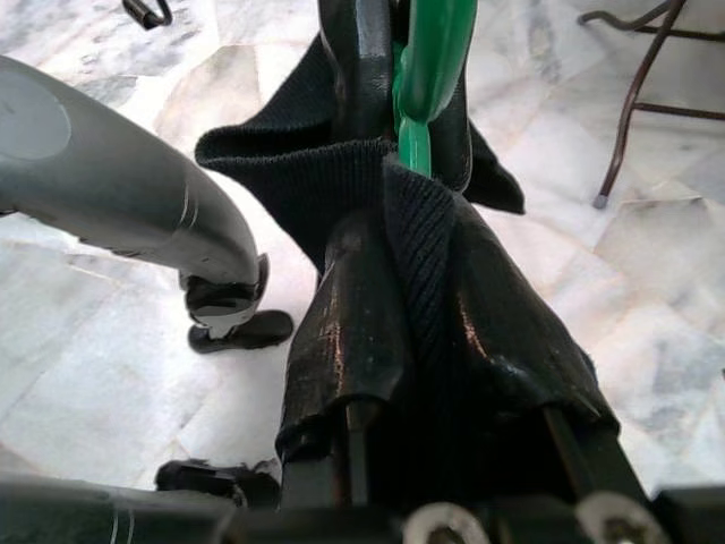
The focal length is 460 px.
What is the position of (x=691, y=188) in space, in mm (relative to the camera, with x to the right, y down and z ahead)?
(779, -187, 1066)

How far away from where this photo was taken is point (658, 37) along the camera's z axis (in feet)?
3.213

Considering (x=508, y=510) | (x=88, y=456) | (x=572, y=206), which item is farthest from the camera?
(x=572, y=206)

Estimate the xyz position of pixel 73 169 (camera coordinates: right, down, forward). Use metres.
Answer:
(-0.171, -0.058, 0.266)

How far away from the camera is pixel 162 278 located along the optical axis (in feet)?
3.053

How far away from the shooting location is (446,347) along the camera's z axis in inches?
2.38

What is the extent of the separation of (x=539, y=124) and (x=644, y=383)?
2.099ft

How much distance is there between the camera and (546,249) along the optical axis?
99.0 cm

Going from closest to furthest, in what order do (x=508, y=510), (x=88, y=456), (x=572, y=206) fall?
(x=508, y=510) → (x=88, y=456) → (x=572, y=206)

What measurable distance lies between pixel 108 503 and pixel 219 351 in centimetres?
59.4

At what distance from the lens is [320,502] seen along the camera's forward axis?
6.8 cm

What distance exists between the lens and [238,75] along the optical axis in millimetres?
1146

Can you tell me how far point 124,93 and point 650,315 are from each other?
51.92 inches

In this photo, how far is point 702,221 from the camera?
1.035 m

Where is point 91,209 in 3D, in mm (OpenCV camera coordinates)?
(-173, -37, 287)

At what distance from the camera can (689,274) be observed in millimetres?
982

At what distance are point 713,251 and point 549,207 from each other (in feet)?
1.219

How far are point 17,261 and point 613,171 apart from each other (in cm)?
130.3

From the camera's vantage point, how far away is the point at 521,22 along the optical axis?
4.124 ft

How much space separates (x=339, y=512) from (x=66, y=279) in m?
1.065

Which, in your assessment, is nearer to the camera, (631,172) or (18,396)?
(18,396)

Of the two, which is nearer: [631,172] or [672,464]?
[672,464]

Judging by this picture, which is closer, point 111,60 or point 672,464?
point 672,464
